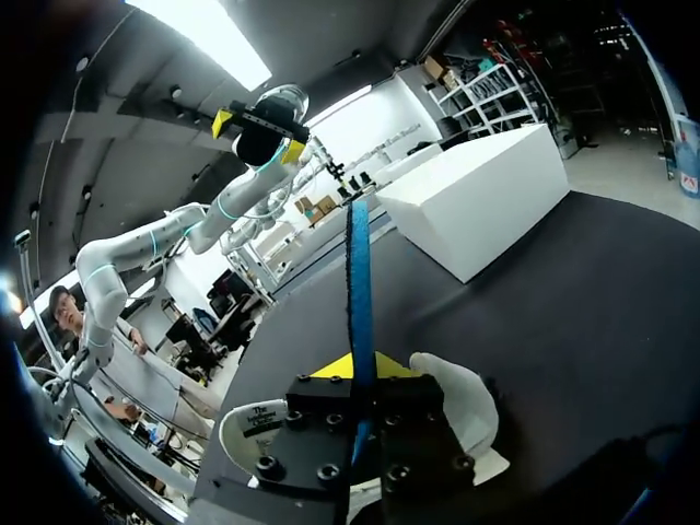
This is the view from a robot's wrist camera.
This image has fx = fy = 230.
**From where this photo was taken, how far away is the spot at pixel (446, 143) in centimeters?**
274.7 cm

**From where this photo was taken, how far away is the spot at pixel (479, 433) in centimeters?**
9.0 cm

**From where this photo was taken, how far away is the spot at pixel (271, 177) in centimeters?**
47.5 cm

